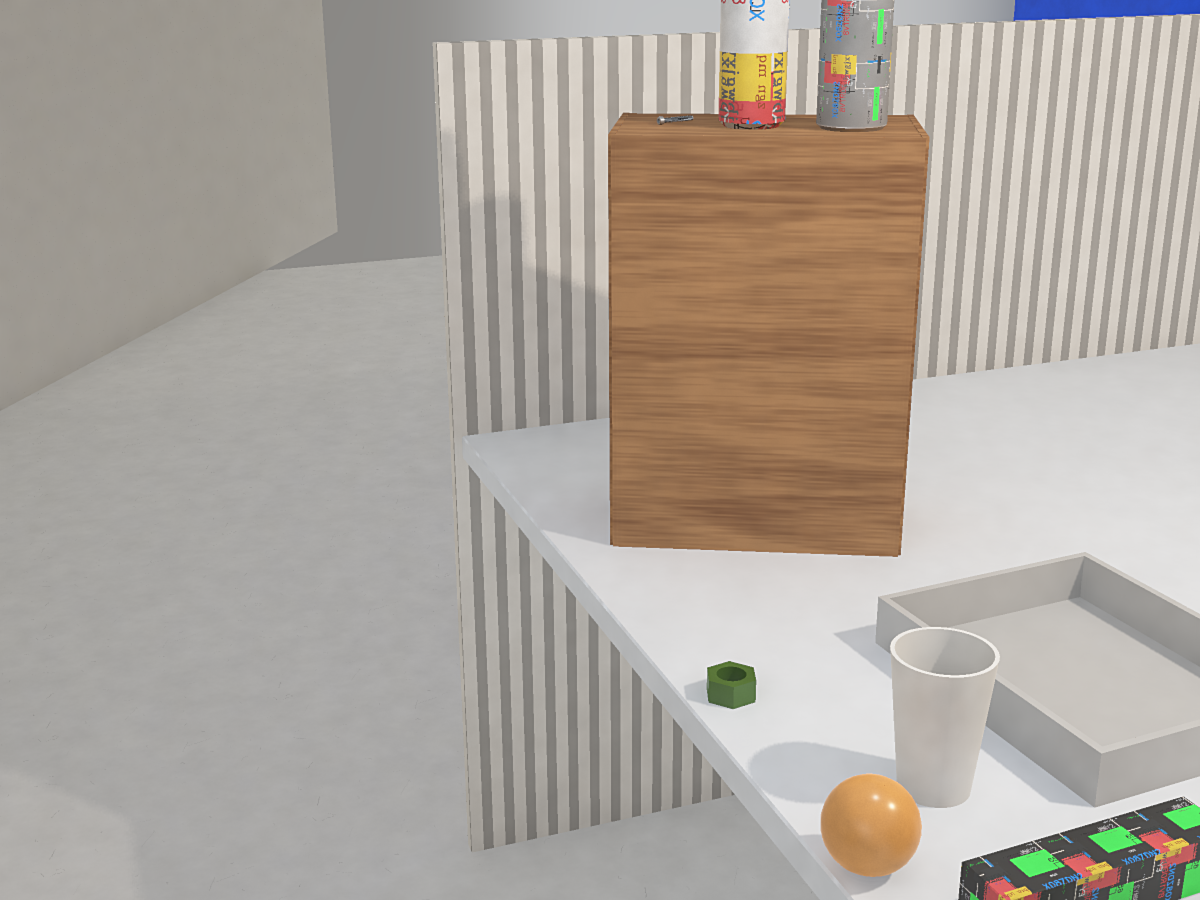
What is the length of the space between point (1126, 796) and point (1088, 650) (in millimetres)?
225

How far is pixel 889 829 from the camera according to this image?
955 millimetres

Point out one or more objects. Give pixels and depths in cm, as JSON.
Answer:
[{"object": "nut", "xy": [731, 685], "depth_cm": 119.1}, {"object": "tray", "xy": [1077, 669], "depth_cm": 124.8}]

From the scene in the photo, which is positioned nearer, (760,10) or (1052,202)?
(760,10)

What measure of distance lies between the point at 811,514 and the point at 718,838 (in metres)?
0.75

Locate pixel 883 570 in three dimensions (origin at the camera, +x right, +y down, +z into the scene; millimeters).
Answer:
(276, 117, 1443)

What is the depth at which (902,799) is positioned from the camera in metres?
0.97

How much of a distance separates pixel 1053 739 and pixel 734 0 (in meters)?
0.71

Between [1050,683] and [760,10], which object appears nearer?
[1050,683]

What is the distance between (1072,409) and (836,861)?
107.0 centimetres

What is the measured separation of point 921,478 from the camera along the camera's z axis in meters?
1.67

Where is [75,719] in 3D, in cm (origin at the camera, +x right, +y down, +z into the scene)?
(-83.7, 43.0, 236.3)

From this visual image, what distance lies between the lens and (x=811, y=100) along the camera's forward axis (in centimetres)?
183.6

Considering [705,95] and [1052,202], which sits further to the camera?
[1052,202]

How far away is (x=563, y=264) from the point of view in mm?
1792

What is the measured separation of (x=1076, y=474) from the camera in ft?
5.52

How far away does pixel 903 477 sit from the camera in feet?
4.75

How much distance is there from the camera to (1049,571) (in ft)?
4.43
